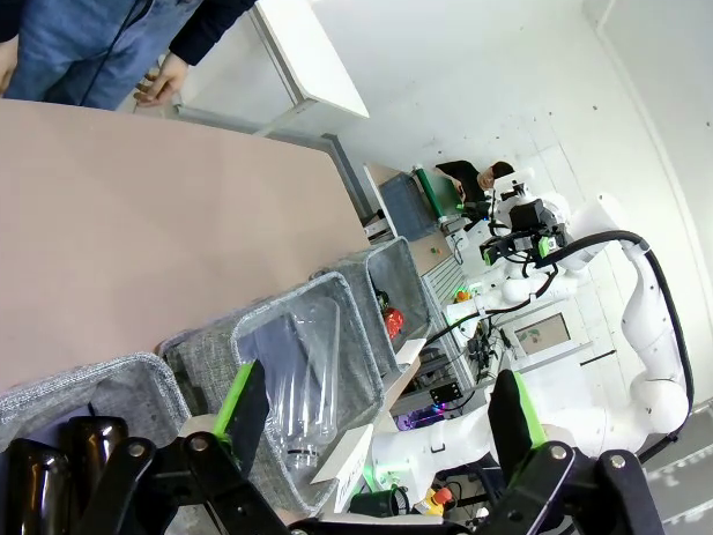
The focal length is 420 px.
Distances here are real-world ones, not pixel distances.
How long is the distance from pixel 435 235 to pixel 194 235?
206.1 cm

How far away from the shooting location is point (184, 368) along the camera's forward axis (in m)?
0.394

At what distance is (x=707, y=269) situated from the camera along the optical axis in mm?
2657

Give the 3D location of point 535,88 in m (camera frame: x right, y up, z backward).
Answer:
(1.451, 1.455, -2.972)

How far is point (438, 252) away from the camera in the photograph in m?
2.350

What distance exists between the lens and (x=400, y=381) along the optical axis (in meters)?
0.886

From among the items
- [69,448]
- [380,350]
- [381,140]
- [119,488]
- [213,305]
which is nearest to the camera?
[119,488]

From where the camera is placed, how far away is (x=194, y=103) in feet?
6.882

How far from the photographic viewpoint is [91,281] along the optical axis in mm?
372

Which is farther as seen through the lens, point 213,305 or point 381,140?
point 381,140

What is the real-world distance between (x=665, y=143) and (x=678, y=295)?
1270 mm

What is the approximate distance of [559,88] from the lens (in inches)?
114.19

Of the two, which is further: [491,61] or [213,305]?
[491,61]

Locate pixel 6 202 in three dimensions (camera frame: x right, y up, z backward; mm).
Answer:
(-342, 66, -304)

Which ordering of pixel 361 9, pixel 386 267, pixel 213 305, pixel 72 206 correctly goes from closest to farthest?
pixel 72 206
pixel 213 305
pixel 386 267
pixel 361 9

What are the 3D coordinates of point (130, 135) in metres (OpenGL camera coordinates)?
(-0.303, 0.178, -0.486)

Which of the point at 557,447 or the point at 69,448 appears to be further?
the point at 69,448

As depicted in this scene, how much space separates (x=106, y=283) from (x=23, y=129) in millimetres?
205

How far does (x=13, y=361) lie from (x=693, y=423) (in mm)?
4405

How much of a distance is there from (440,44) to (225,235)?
113.70 inches

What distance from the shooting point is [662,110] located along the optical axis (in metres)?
2.568

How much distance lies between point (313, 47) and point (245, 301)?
1176 millimetres

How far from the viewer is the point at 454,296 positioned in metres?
2.310
